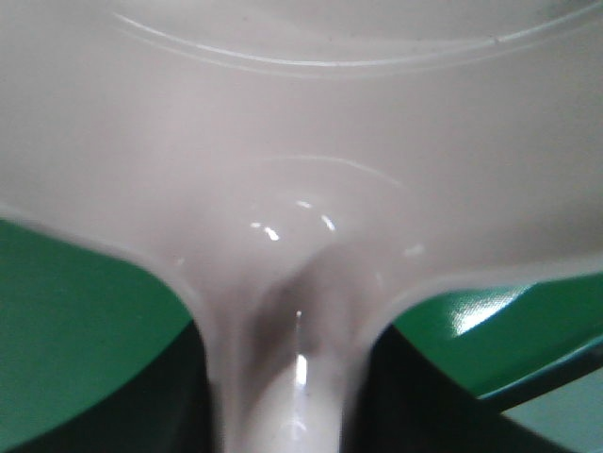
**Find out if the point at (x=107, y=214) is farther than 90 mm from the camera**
yes

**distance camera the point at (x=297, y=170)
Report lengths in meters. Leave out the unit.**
0.118

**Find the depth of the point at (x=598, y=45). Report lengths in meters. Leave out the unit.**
0.113

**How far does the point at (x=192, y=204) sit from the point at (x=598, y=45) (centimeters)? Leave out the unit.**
10.6

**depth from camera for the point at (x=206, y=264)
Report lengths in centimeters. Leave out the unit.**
12.1

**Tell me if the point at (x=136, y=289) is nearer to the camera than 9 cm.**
no

